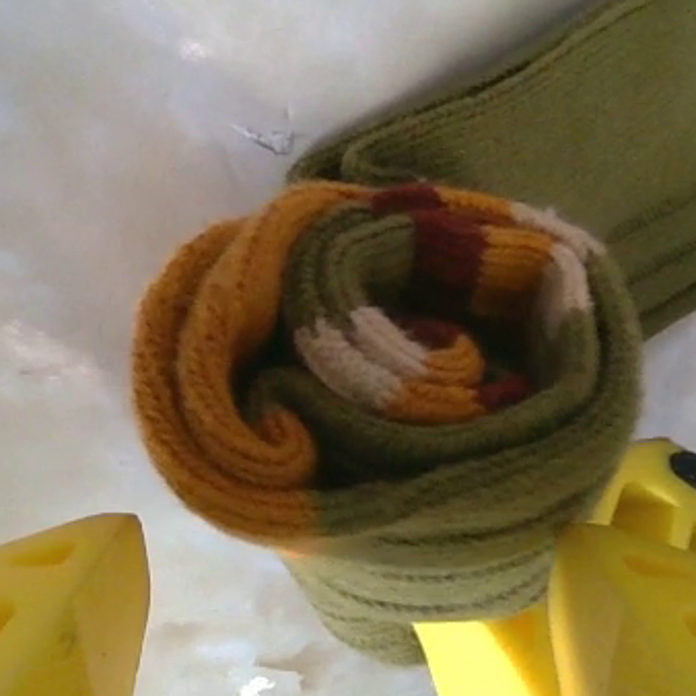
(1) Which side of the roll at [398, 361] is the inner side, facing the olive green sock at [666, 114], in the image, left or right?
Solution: Right.
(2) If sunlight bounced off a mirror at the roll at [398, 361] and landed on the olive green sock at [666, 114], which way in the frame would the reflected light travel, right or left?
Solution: Right.
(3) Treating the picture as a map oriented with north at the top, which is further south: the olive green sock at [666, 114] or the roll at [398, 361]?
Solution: The roll.
